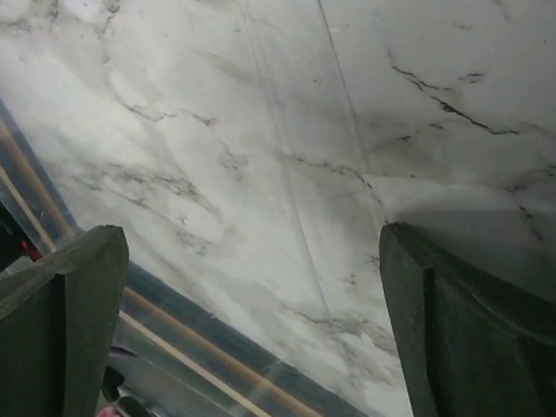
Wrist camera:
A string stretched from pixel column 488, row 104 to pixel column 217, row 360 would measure 0.270 m.
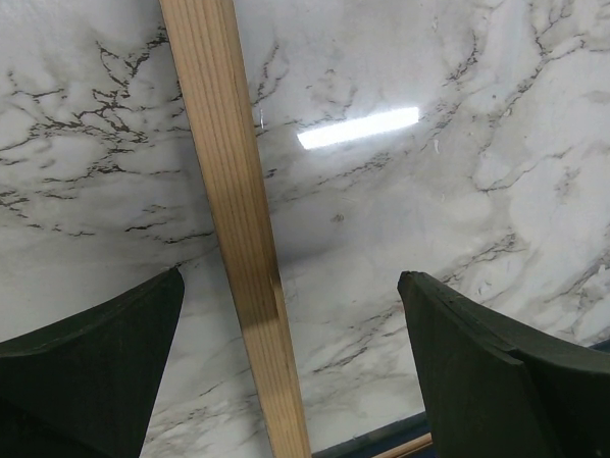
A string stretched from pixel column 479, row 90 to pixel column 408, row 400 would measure 0.178 m.
